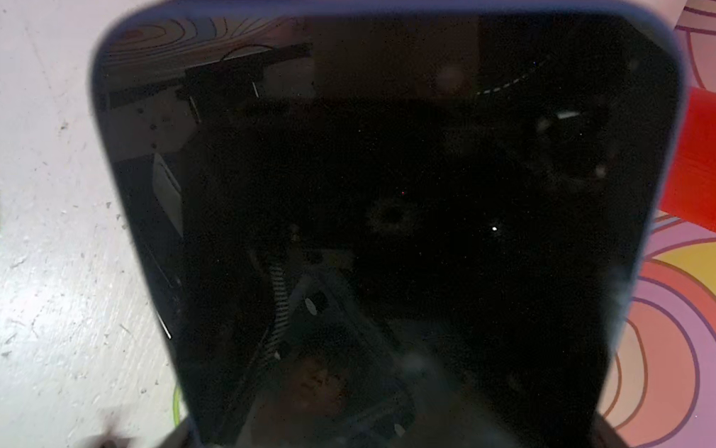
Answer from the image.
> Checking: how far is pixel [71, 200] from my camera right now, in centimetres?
18.3 centimetres.
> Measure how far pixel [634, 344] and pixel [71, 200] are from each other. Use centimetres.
55.8 centimetres.
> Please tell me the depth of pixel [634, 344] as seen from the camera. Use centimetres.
53.0 centimetres.
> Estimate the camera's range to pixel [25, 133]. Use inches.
6.5 inches.
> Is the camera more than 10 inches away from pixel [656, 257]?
Yes.
